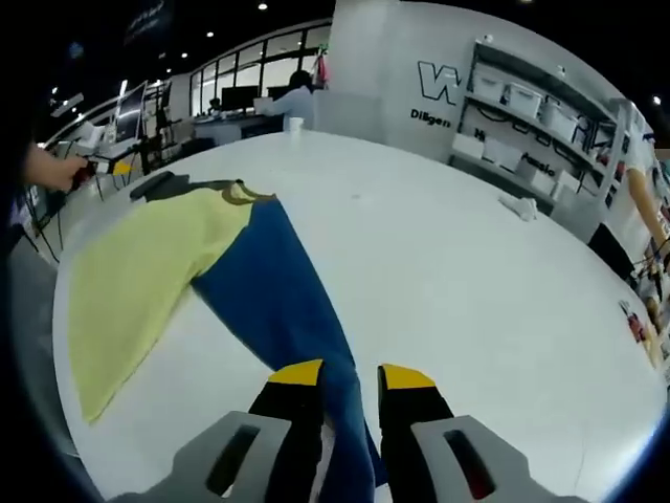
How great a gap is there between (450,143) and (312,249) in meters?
2.40

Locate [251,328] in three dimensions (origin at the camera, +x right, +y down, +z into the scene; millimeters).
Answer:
(-83, 58, 177)

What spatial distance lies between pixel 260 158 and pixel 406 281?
1.780 feet

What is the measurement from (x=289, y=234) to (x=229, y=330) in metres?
0.15

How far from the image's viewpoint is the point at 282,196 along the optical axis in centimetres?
37.6

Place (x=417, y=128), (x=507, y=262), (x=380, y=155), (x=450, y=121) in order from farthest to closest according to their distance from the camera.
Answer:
(x=417, y=128)
(x=450, y=121)
(x=380, y=155)
(x=507, y=262)

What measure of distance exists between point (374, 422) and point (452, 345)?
0.352ft

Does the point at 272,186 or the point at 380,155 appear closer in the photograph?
the point at 272,186

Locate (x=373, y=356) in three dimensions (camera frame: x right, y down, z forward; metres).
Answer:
(0.023, 0.080, 0.176)

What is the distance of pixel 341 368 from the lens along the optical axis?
15.7cm

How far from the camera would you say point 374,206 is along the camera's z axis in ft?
1.25

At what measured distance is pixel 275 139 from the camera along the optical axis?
775 mm

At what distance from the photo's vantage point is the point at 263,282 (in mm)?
214

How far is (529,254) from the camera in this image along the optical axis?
344 mm

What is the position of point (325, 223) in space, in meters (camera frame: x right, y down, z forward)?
(-0.031, -0.056, 0.320)

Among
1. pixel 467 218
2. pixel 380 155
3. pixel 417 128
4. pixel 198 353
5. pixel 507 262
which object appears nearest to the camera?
pixel 198 353

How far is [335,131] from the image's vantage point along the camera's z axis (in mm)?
1048

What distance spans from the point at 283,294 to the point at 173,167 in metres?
0.70

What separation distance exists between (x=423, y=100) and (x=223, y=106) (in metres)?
2.42

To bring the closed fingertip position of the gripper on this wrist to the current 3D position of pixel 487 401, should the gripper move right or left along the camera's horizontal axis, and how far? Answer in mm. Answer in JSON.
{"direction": "right", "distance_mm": 116}

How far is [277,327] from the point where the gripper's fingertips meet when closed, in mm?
88

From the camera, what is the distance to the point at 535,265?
317 mm

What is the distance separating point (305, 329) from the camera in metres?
0.18

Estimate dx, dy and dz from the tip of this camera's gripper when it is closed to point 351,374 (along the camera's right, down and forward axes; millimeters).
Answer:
(-8, 31, 28)

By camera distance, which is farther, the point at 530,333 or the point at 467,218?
the point at 467,218

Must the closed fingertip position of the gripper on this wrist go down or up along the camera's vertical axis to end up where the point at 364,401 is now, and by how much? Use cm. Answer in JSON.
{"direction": "down", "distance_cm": 5.1}

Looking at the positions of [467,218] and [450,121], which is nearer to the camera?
[467,218]
